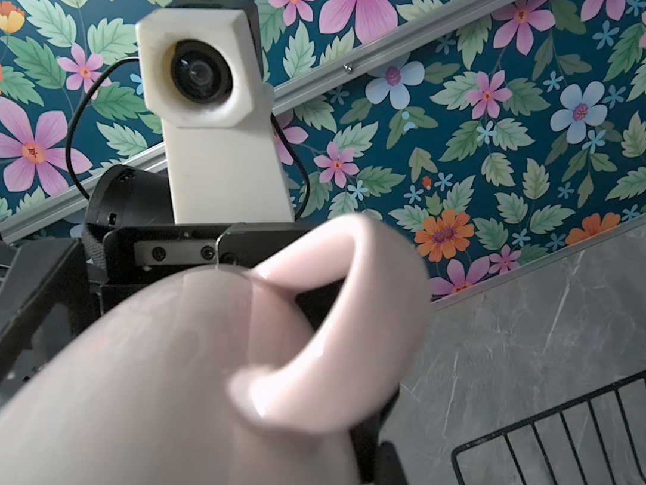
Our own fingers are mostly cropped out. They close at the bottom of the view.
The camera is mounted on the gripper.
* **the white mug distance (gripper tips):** 45 millimetres
